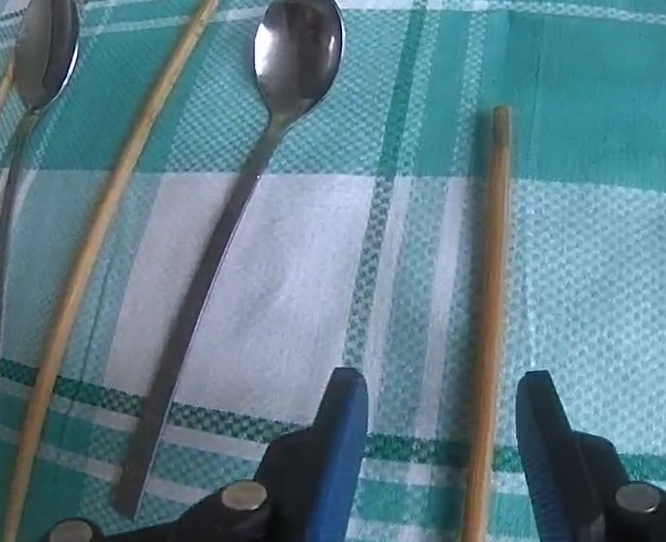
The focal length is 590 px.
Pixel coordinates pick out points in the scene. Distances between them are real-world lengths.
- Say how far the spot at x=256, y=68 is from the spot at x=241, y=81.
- Around 0.5 inches.
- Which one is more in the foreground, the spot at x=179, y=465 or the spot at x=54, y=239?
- The spot at x=179, y=465.
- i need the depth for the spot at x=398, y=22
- Around 7.8 inches.
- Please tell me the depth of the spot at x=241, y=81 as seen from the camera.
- Around 8.1 inches.
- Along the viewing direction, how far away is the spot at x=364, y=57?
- Around 7.7 inches.
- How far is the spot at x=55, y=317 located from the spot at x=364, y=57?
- Around 5.5 inches.
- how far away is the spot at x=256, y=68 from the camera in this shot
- Around 7.7 inches.
